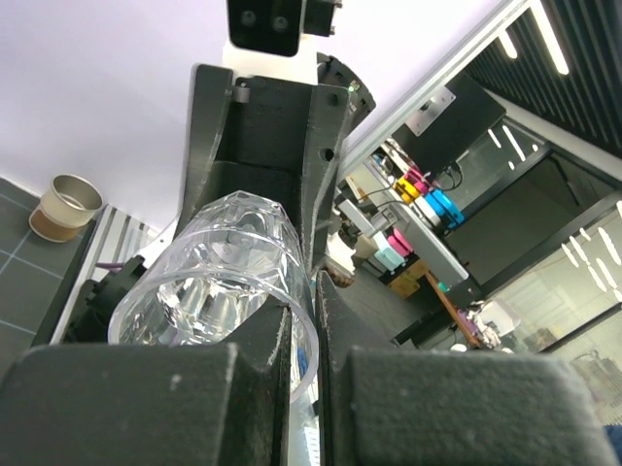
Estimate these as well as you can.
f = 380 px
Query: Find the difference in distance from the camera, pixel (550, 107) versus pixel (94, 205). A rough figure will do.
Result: around 359 centimetres
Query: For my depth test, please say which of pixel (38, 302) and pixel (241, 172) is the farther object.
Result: pixel (38, 302)
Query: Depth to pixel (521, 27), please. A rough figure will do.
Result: around 353 centimetres
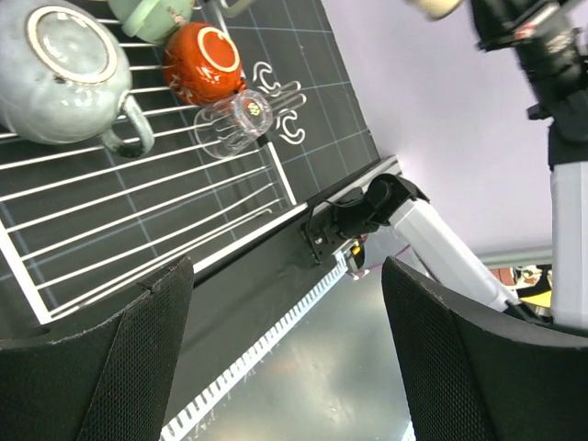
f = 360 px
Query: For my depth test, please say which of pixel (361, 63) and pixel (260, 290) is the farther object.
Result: pixel (361, 63)
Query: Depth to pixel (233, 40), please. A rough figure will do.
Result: around 54 centimetres
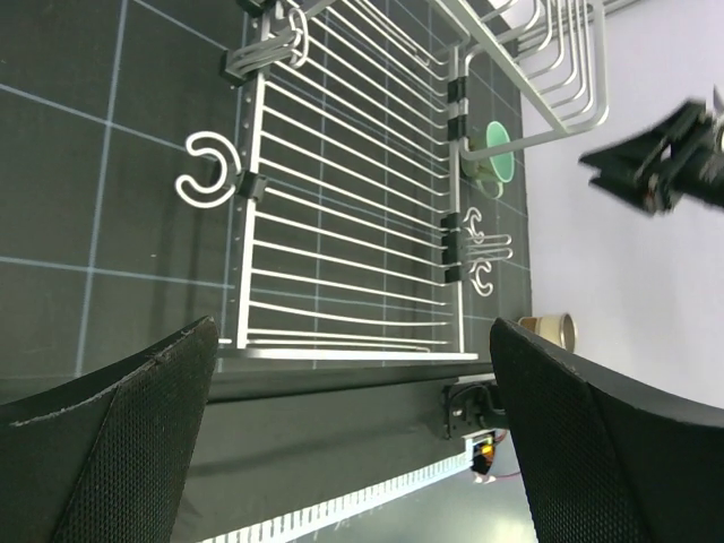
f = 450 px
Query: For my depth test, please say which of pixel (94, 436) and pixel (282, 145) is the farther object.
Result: pixel (282, 145)
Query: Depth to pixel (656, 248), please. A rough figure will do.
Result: around 78 centimetres
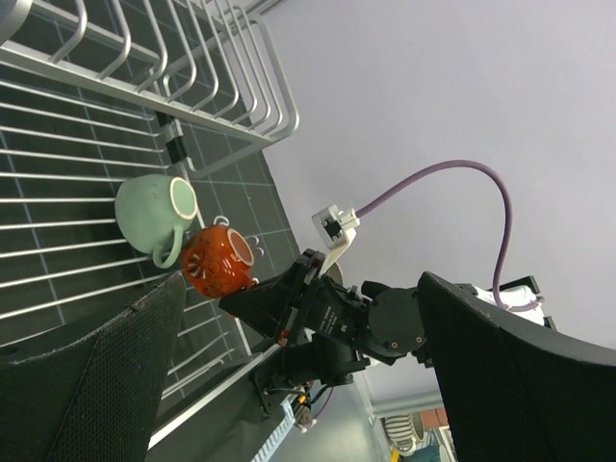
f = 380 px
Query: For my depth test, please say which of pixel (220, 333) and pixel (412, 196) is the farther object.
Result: pixel (412, 196)
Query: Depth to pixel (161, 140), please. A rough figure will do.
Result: around 58 centimetres
